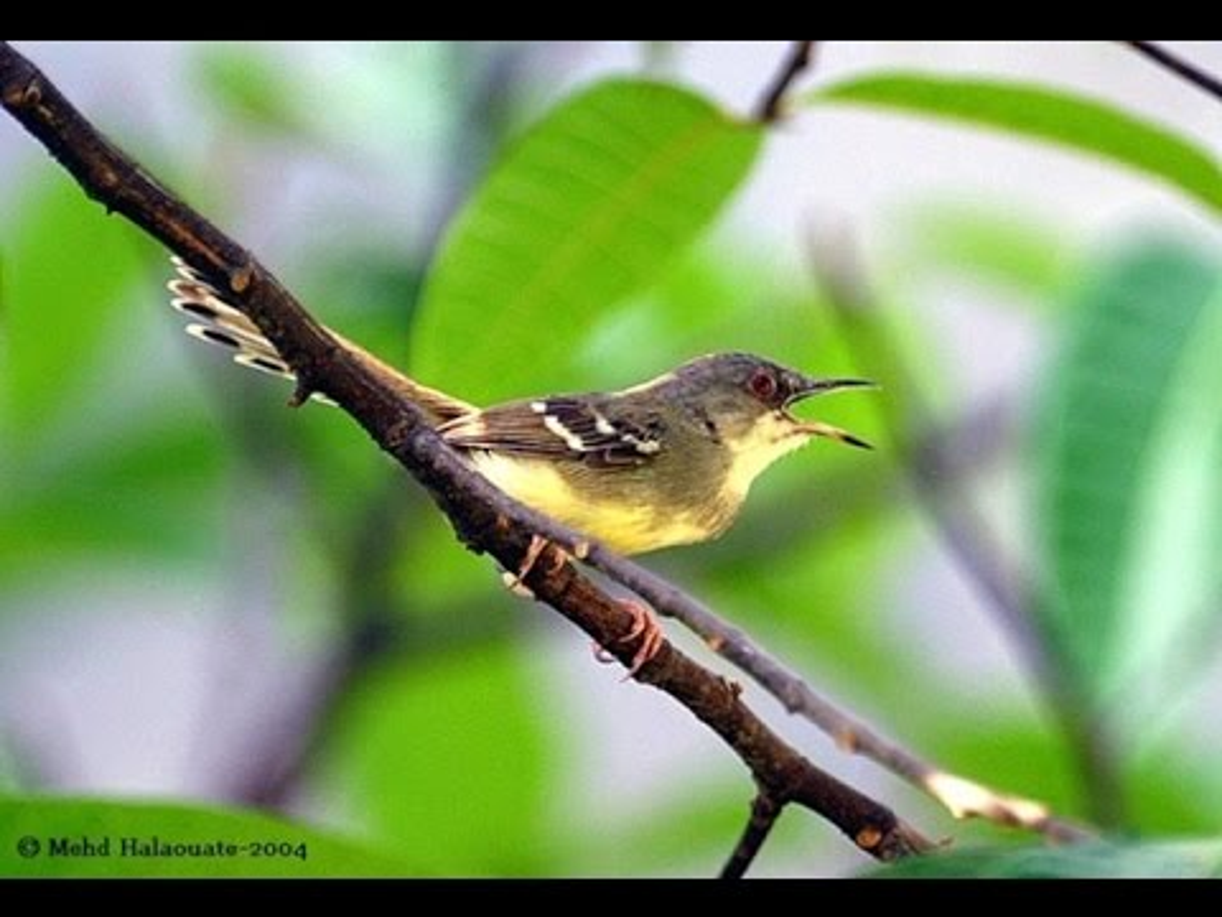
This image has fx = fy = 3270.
Which sits closer to the camera, the small bird at (596, 436) or the green leaf at (574, 233), in this frame? the green leaf
Whats the length of the small bird at (596, 436) approximately 136 mm
